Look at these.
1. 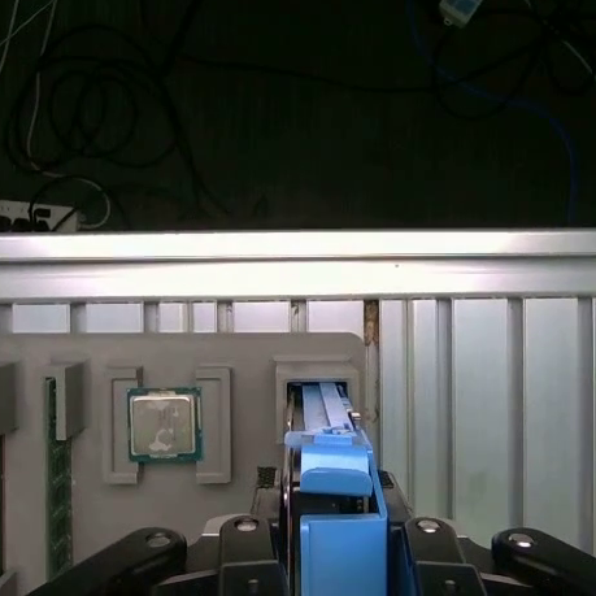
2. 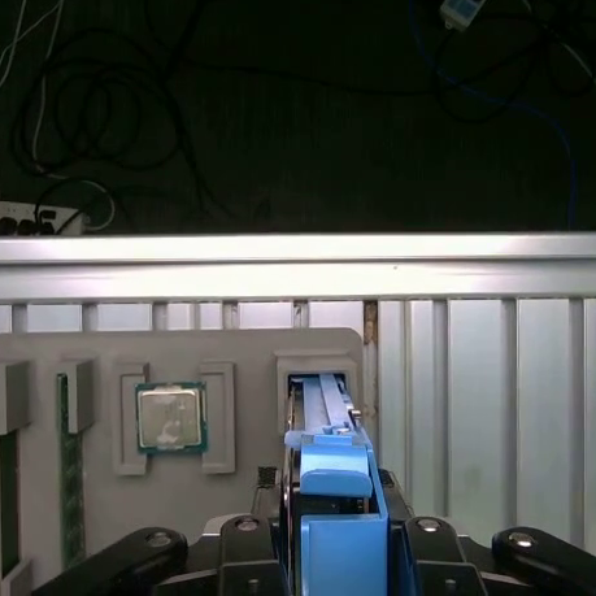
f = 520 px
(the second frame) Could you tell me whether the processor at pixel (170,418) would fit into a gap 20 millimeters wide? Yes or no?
no
